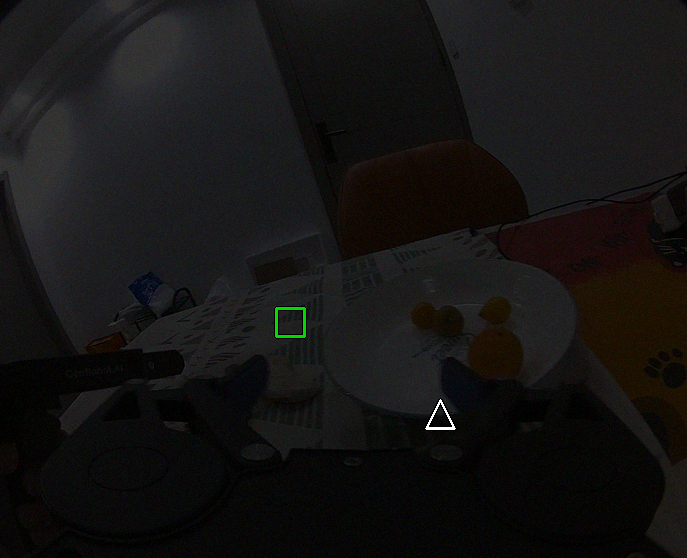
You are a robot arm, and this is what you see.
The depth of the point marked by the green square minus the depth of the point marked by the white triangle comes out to 9 in.
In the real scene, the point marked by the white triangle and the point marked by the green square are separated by 11 in, point to point.
